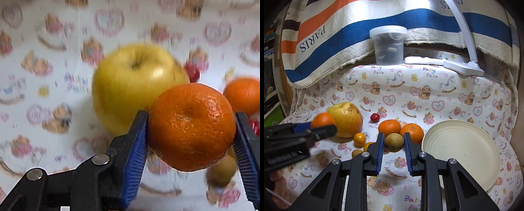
The depth of the spot at pixel [243, 20] minus the depth of the spot at pixel [165, 54] comes out to 2in.
Relative to the camera, the orange tangerine at pixel [192, 128] sits at a depth of 4in.
The depth of the spot at pixel [31, 36] minus the depth of the big yellow apple at pixel [133, 87] comes out to 4in.
The camera's distance to the spot at pixel [248, 30] comes out to 10in.
